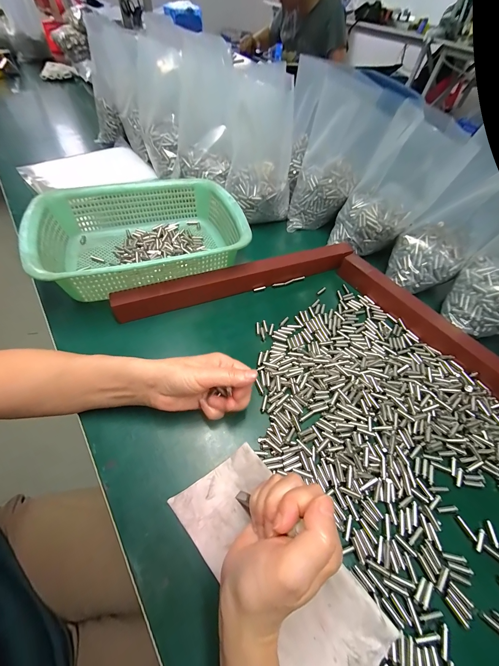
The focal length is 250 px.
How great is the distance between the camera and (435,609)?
21.0 centimetres

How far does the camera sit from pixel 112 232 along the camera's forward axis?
1.507 ft

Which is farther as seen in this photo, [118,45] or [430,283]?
[118,45]

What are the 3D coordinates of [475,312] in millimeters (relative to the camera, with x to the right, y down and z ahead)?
(319, -29, 356)

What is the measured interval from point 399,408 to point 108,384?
329 mm

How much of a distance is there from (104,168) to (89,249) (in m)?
0.332

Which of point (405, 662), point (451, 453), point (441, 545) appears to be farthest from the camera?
point (451, 453)

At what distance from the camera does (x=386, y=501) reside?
25.0cm

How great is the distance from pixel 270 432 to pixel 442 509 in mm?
185

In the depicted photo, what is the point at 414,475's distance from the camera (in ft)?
0.872

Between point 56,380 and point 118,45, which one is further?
point 118,45

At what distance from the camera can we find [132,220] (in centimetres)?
47.0

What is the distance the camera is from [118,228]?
46.1 centimetres

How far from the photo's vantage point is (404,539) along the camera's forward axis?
9.32 inches

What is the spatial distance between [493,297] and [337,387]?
248 millimetres

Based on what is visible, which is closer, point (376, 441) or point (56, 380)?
point (56, 380)

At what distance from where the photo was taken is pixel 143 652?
0.319 meters

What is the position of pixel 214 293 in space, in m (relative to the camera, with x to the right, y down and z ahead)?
(-0.054, -0.061, 0.393)

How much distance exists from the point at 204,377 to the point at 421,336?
0.333 meters

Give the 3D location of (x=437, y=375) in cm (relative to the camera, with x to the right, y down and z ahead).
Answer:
(25.2, 5.7, 33.9)

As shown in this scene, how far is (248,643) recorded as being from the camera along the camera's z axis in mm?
148

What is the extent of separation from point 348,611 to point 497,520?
180mm

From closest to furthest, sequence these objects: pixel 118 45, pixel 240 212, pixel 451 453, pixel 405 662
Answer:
pixel 405 662 → pixel 451 453 → pixel 240 212 → pixel 118 45
